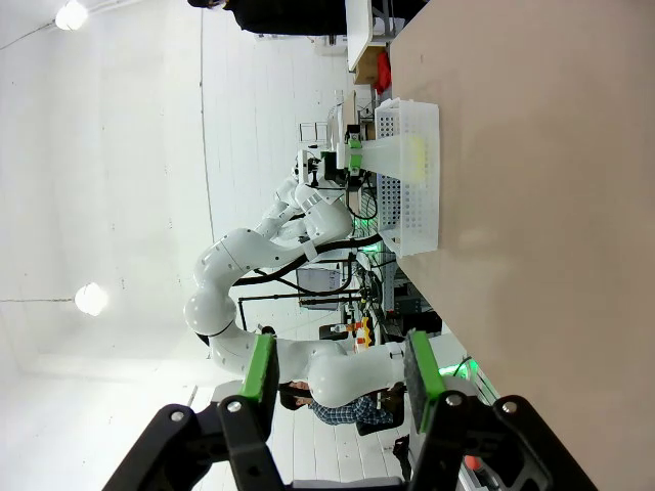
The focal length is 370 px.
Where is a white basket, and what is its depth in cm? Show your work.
Position in the image: (407, 186)
Edges: (402, 100), (402, 256)
Size in the image = 256 - 100 = 156 px
Real size ≈ 28.2 cm
Depth = focal length × real size / size in the image = 370 × 28.2 / 156 = 66.9 cm
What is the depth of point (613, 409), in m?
0.226
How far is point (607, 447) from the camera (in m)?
0.224
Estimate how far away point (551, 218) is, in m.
0.329
